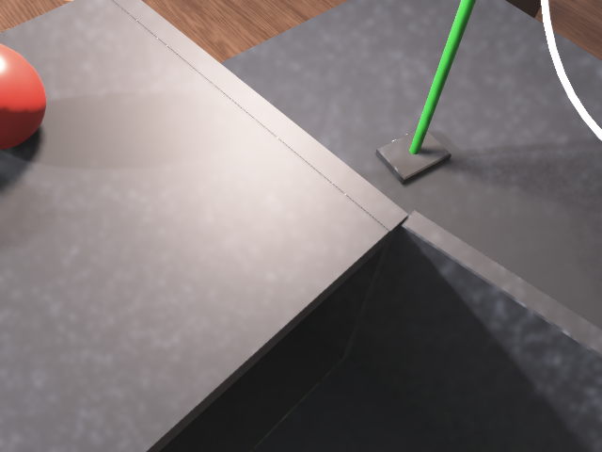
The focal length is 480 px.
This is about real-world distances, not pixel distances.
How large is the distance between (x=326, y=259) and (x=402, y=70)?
0.56 m

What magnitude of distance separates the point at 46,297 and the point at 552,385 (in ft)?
0.93

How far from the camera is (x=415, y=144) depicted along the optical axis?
612 millimetres

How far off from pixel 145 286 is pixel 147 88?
5.63 inches

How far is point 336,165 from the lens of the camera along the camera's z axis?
28.6cm

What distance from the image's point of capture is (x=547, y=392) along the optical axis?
285 millimetres

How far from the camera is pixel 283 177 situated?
0.28 metres

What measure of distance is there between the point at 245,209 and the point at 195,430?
0.28m

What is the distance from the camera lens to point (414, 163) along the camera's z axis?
61.9cm

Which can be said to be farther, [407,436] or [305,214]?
[407,436]

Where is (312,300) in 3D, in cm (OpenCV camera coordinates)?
(0.6, 3.8, 24.2)

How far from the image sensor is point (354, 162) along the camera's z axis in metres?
0.64

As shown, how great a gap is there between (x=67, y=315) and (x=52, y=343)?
0.56 inches

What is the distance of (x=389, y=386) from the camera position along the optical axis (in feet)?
1.54

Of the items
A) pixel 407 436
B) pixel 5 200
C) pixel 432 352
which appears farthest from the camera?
pixel 407 436

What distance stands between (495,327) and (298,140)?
0.16 metres

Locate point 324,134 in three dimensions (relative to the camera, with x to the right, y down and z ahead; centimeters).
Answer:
(3.3, -12.7, 66.0)

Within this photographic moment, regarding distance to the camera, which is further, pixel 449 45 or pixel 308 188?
pixel 449 45

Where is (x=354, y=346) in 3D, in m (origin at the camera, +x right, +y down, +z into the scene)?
(0.051, 0.115, 0.457)

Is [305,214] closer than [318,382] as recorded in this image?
Yes

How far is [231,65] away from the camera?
0.73m

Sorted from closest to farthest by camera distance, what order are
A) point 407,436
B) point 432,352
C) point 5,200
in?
point 5,200, point 432,352, point 407,436

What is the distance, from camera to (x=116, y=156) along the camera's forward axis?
28.5cm
